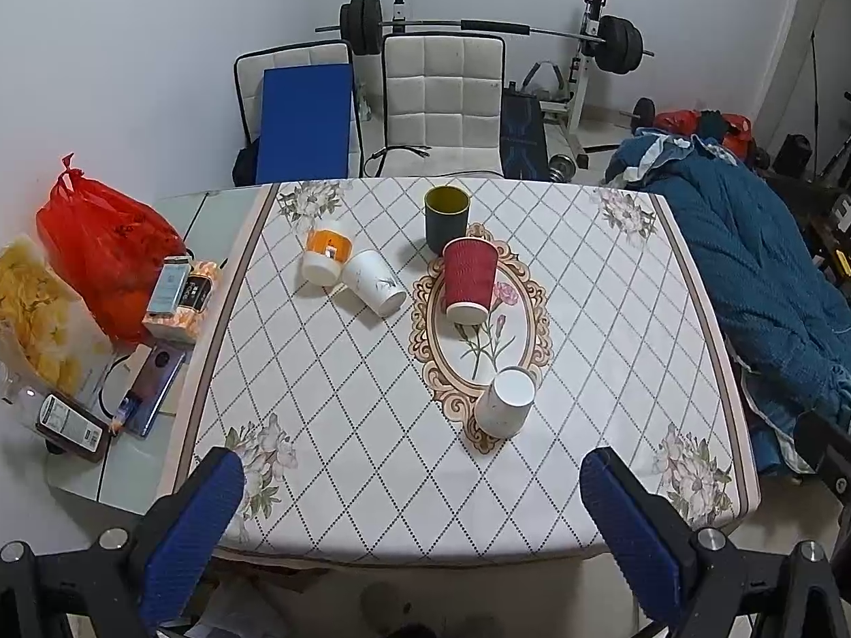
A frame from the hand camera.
Could you tell me the width of the red cup at (468,280)?
[A] 0.009 meters [B] 0.038 meters [C] 0.019 meters [D] 0.077 meters
[D] 0.077 meters

What length does the red cup at (468,280) have?
[A] 0.257 meters [B] 0.074 meters [C] 0.138 meters
[C] 0.138 meters

Out of the white paper cup at (504,402) and the orange-and-white cup at (327,254), which one is the farther away?
[A] the white paper cup [B] the orange-and-white cup
[B] the orange-and-white cup

teleop here, will the dark green cup at (446,218) fit between the pads at 0.036 meters open?
[A] No [B] Yes
[A] No

Camera distance of the red bag at (101,248)?
[A] 0.859 meters [B] 0.557 meters
[B] 0.557 meters

